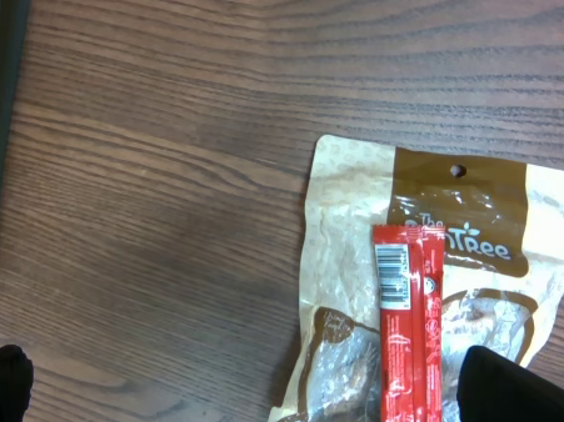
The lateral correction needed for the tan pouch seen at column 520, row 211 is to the right.
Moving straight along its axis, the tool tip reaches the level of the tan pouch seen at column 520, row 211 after 12.2 cm.
